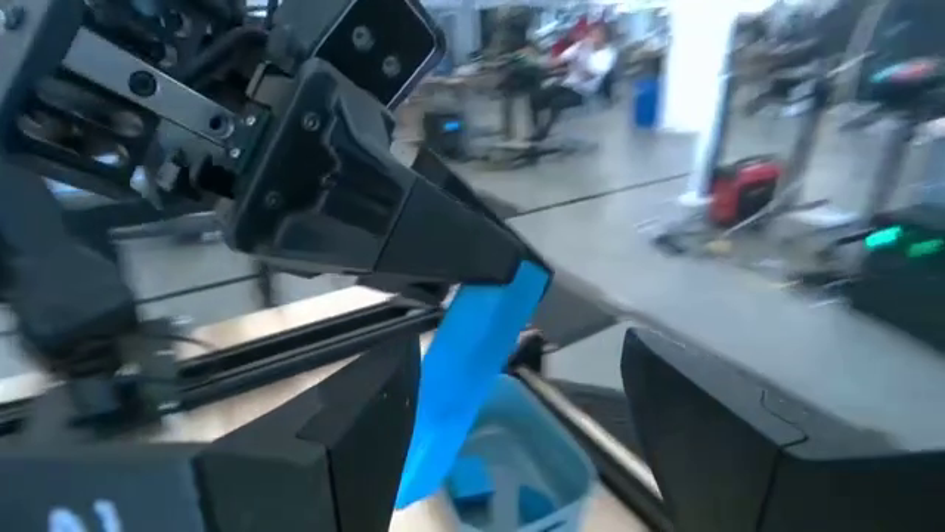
Looking through the camera, the blue block near x=470, y=486 is about 39.5 cm away.
The left/right displacement of the blue block near x=470, y=486 relative to the tool tip is 1.5 cm to the left.
In the camera picture, the jaws need to travel toward the blue block near x=470, y=486 by going down.
